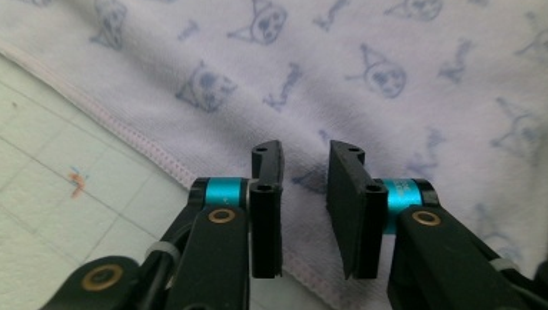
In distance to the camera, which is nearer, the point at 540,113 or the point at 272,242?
the point at 272,242

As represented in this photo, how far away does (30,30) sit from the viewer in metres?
0.16

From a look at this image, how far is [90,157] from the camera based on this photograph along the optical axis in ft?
0.41

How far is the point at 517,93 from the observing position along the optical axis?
12.4 centimetres

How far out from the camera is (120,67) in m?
0.14

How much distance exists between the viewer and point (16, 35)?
0.16 metres

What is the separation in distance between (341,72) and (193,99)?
0.06 m

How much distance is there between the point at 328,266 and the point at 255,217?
0.143ft

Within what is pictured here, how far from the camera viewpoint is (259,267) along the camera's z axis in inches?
3.07

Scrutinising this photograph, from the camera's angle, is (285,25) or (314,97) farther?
(285,25)

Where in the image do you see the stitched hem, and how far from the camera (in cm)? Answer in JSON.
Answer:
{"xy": [149, 149], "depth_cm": 12.6}

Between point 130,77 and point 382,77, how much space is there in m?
0.11

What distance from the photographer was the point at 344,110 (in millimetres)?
118

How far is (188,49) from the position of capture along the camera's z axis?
0.15 metres

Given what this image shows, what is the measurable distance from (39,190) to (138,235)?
0.148 feet

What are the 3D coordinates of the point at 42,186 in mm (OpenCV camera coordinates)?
(-90, 12, 120)

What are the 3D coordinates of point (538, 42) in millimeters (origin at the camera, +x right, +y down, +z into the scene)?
(121, -52, 140)

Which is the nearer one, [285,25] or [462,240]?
[462,240]
